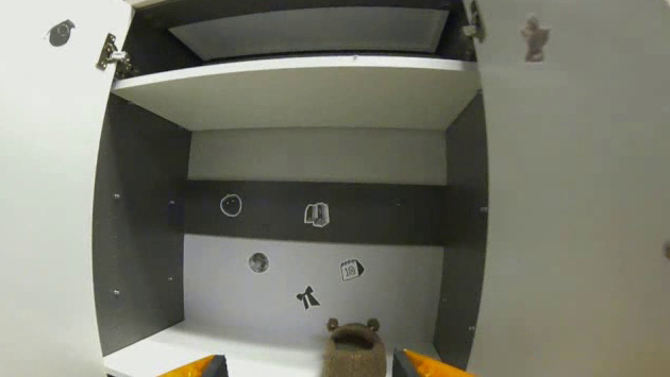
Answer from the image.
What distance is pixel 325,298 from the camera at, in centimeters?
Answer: 58.5
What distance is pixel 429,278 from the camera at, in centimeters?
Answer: 57.3
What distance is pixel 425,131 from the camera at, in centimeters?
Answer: 61.1
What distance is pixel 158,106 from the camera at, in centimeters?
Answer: 47.2
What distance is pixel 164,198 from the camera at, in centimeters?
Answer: 55.0
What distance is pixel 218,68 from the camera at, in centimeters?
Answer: 37.4
